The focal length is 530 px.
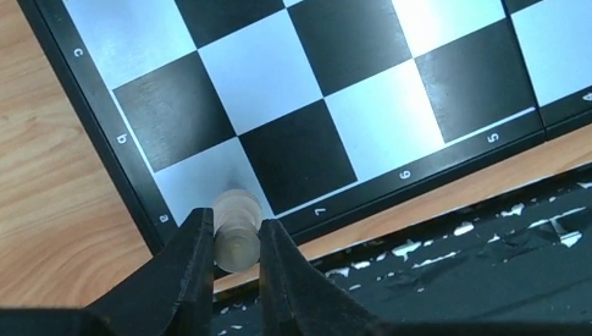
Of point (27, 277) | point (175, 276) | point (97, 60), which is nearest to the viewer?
point (175, 276)

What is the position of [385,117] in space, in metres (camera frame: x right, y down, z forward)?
(0.029, -0.017, 0.181)

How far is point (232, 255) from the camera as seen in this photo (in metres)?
0.143

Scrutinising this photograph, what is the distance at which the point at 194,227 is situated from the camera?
5.03 inches

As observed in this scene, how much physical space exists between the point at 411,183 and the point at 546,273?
77 mm

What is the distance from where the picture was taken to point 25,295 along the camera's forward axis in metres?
0.204

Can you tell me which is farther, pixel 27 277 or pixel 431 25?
pixel 27 277

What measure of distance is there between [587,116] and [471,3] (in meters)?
0.057

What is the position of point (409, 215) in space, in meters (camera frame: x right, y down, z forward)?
(0.043, 0.018, 0.209)

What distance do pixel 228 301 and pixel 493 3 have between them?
0.145 meters

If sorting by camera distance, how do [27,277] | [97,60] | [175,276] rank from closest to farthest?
[175,276] < [97,60] < [27,277]

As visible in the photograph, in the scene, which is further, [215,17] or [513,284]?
[513,284]

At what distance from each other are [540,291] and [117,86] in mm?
182

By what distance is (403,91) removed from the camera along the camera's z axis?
0.588 ft

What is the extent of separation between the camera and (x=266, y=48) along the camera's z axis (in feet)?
0.562

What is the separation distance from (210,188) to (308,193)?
0.034 m

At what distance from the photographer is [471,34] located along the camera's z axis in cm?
17.6

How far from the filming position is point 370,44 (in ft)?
0.571

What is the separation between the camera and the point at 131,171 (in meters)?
0.178

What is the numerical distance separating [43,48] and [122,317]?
12.4 centimetres

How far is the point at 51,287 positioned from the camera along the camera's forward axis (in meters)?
0.204

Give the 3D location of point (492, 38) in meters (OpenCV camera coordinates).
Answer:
(0.063, -0.042, 0.177)
